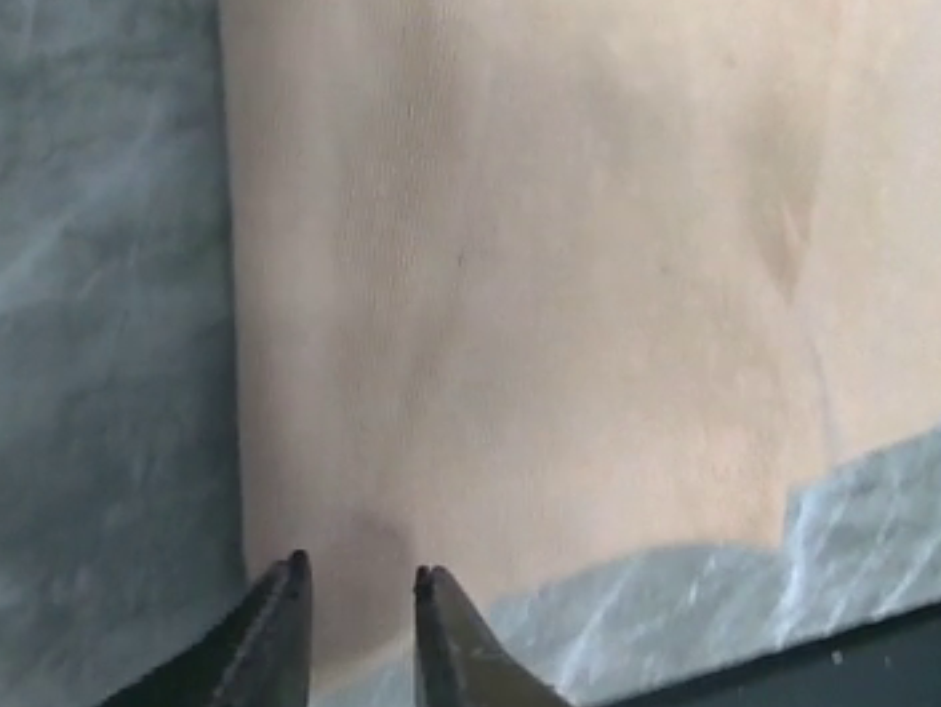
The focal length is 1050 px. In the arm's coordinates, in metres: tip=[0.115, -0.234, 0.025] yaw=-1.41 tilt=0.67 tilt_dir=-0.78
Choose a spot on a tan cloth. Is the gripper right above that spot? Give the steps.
Tan cloth: pixel (691, 153)
Spot straight below the gripper: (305, 530)
Gap right in the image ≈ 0.071 m
Gap up in the image ≈ 0.049 m
Image right, in the arm's axes = (cos(yaw), sin(yaw)) = (cos(-1.41), sin(-1.41)) = (0.160, -0.987)
Image up, in the arm's axes = (-sin(yaw), cos(yaw)) = (0.987, 0.160)
Move = gap right × image right + gap up × image up = 0.071 × (0.160, -0.987) + 0.049 × (0.987, 0.160) = (0.060, -0.062) m
Target = tip + move = (0.115, -0.234) + (0.060, -0.062) = (0.175, -0.296) m
Length of the move = √(0.060² + (-0.062)²) = 0.086 m
Lined up (within 0.02 m)? 0.086 ≥ 0.02, so no
